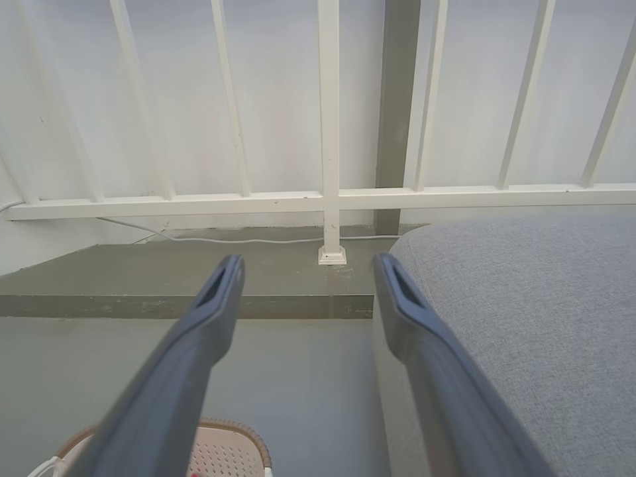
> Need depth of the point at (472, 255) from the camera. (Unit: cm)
38.8 cm.
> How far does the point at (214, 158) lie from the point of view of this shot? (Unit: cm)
95.8 cm.
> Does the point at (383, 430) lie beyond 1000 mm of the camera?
No.
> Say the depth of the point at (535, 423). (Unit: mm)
226 mm.
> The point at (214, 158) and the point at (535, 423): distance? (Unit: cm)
94.0 cm.
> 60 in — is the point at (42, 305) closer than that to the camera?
Yes.
